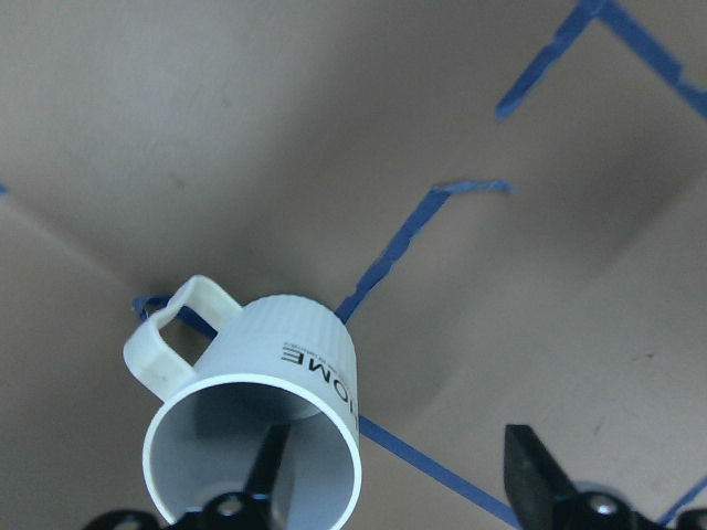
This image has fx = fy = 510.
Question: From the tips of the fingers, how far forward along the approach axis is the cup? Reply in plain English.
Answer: Approx. 6 cm.

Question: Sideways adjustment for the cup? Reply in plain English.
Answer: 5 cm left or so.

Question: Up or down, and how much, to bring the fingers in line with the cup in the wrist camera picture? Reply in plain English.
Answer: About 1 cm up.

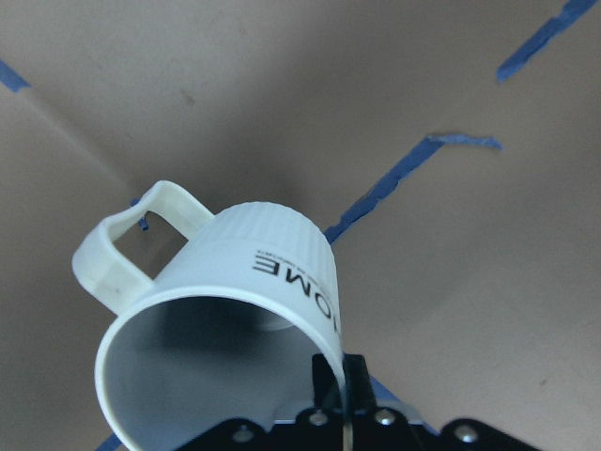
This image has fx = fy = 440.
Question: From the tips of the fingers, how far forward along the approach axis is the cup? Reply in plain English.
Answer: Approx. 5 cm.

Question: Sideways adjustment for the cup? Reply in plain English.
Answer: 6 cm left or so.

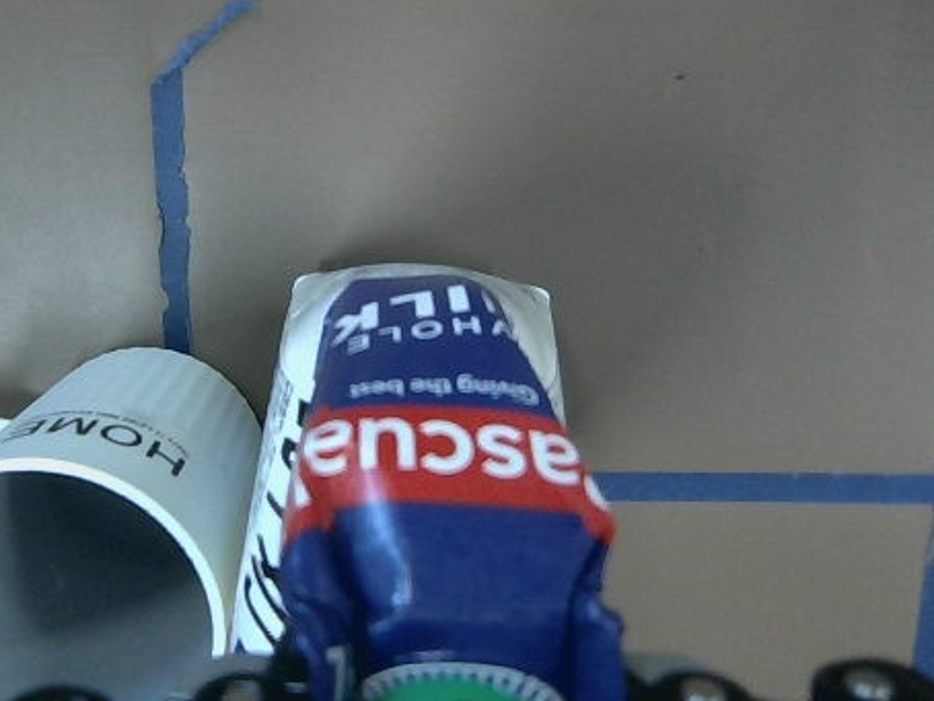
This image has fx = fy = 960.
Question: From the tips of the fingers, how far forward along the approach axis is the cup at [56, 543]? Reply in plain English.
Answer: Approx. 13 cm.

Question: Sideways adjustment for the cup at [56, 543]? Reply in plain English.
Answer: 10 cm left or so.

